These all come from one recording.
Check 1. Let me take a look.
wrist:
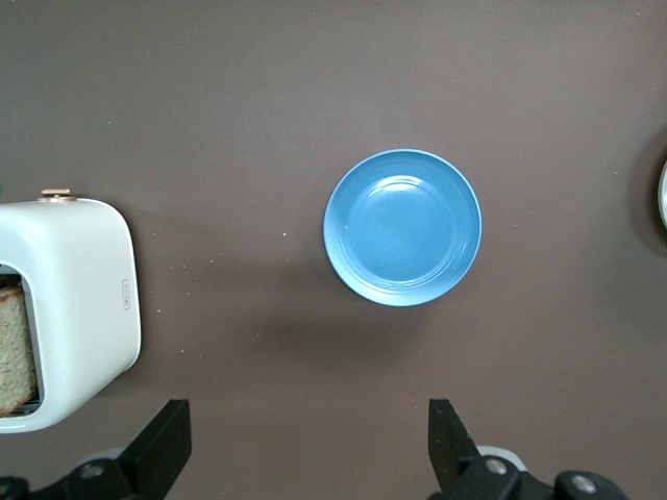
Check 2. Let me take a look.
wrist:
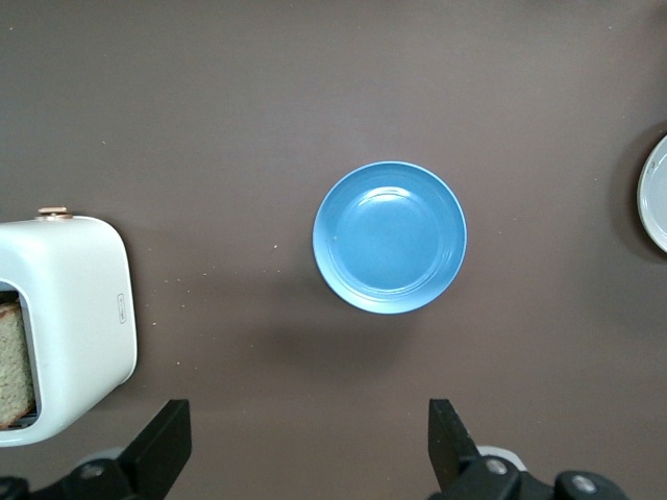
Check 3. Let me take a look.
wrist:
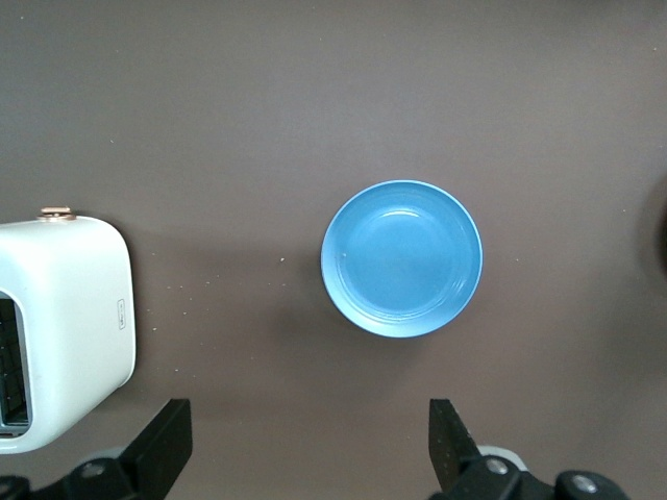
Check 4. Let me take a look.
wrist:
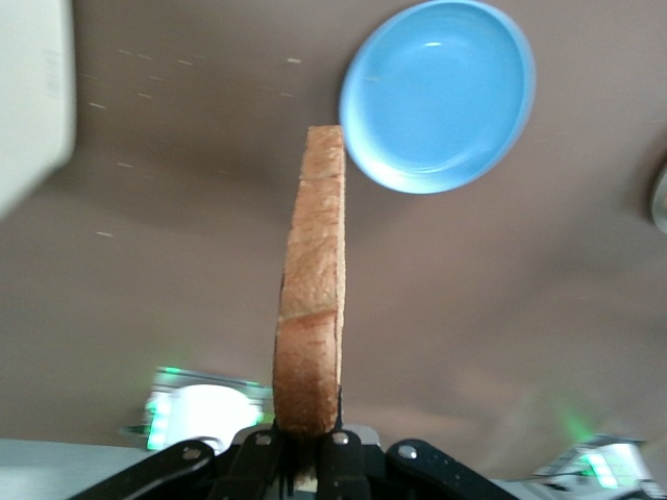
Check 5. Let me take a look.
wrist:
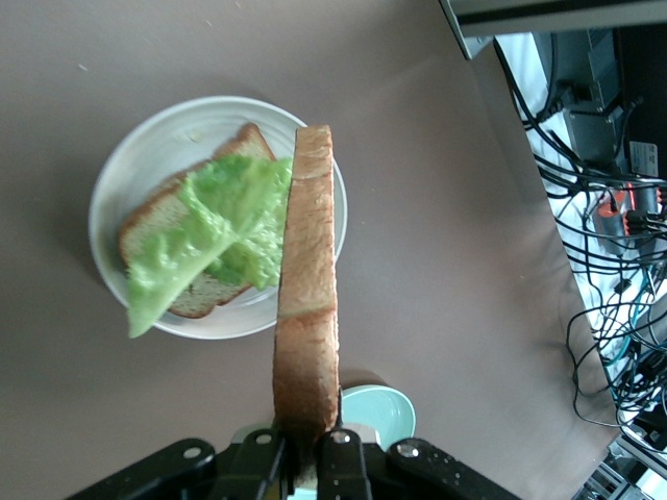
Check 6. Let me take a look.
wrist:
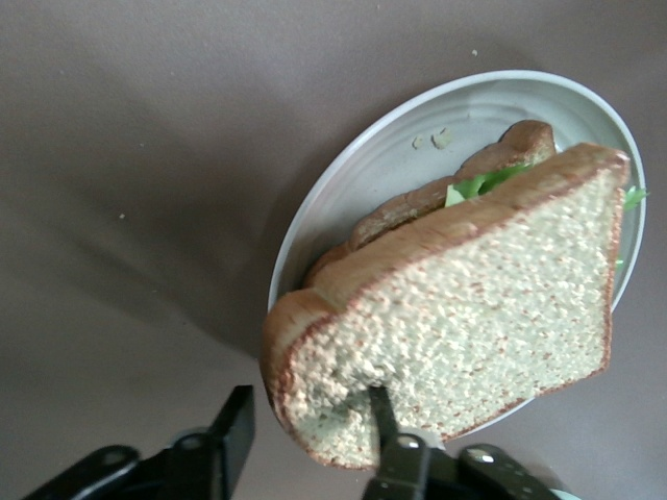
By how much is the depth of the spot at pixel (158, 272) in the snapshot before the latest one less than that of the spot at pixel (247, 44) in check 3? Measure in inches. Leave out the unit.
8.6
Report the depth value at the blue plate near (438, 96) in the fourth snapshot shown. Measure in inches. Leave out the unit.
16.8
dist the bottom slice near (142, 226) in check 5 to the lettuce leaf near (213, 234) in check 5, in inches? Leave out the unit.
2.1
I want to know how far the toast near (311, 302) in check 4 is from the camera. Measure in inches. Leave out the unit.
4.6
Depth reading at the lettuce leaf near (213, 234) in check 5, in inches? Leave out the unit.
10.9
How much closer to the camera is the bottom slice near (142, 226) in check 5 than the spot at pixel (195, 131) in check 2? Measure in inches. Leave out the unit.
9.4
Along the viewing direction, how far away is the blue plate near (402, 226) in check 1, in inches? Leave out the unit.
20.6
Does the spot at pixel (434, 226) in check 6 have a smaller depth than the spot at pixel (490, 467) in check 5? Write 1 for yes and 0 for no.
1
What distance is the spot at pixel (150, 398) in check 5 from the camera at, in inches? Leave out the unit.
14.5
